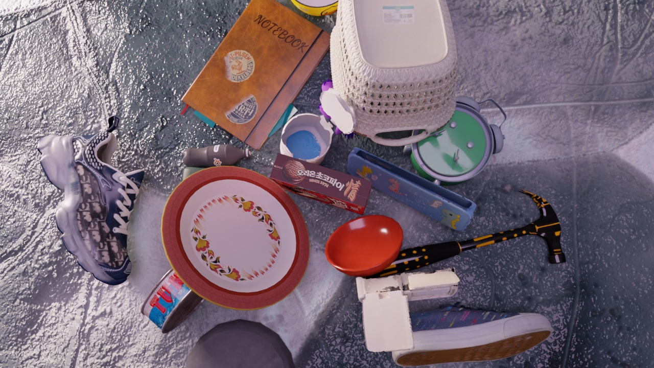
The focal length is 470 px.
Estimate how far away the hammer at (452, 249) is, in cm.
73.2
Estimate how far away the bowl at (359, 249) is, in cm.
71.4
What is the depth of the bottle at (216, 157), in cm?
77.4
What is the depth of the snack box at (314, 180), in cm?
69.6
